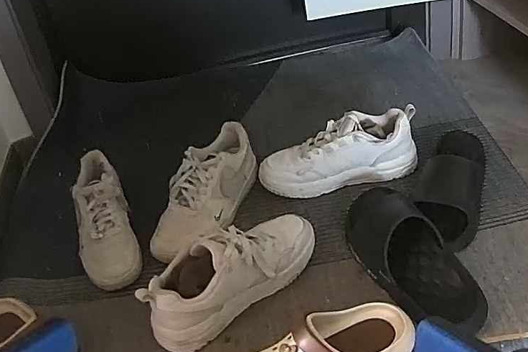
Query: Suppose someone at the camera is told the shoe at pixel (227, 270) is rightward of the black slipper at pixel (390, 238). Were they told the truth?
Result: no
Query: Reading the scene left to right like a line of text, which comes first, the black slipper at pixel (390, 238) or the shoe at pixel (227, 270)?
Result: the shoe
